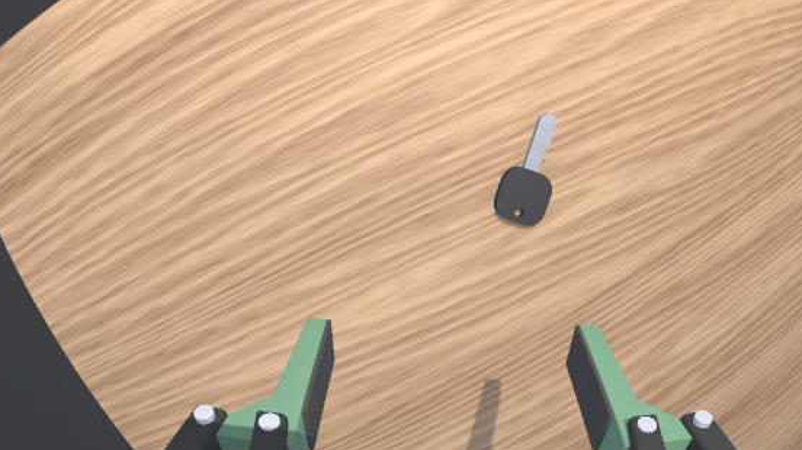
- With a tolerance of 20 mm, is the gripper pointed at the key? Return a boolean.
- false
- In the approach direction, what's the distance between the fingertips and the key in mm?
- Approximately 80 mm.
- I want to know the distance between the gripper fingertips and the surface at (223,312). Give it in mm.
- Around 108 mm, I'd say.
- Is the surface at (167,301) left or right of the gripper, and by how much in mm?
- 116 mm left, approximately.
- From the fingertips, how far forward (along the gripper axis) is the surface at (167,301) in mm?
- The surface at (167,301): 45 mm.
